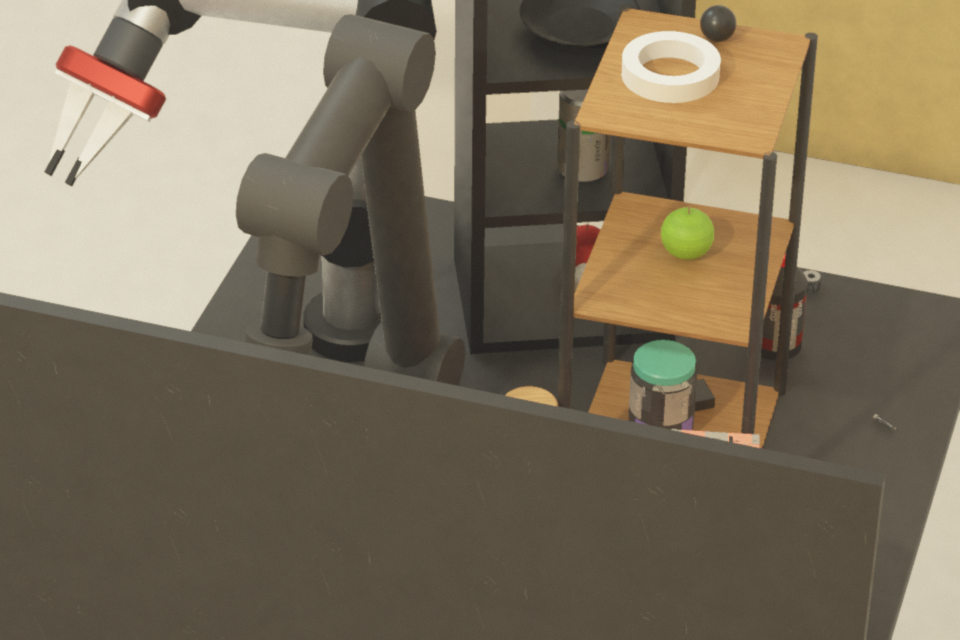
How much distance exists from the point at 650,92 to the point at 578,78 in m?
0.268

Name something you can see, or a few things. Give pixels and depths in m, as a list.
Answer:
- jar [663, 386]: 3.750 m

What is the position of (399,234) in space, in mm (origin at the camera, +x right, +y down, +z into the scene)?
(-93, -99, 3539)

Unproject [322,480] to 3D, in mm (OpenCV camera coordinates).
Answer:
(-167, 170, 3241)

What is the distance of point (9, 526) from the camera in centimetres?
343.1

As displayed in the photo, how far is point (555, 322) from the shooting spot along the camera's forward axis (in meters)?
3.991

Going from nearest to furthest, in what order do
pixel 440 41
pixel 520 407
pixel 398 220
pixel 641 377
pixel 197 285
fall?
pixel 520 407, pixel 398 220, pixel 641 377, pixel 440 41, pixel 197 285

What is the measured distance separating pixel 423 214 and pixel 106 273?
2.052m

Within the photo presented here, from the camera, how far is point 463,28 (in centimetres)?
378.4

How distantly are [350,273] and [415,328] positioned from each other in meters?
0.257

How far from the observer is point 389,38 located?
3348mm

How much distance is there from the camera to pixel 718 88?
3489 mm

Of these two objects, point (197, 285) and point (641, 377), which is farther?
point (197, 285)

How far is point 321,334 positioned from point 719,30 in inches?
28.27

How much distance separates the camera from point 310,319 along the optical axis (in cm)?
396.2

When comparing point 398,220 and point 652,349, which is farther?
point 652,349

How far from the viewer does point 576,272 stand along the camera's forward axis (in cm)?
401.5

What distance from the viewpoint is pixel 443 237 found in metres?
4.165
